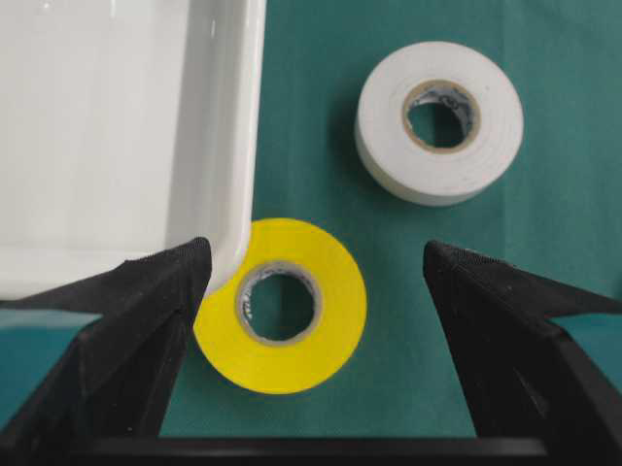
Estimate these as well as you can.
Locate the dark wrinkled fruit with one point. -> no dark wrinkled fruit visible
Point (x=562, y=319) is how far from the camera (cm)? -> 9.9
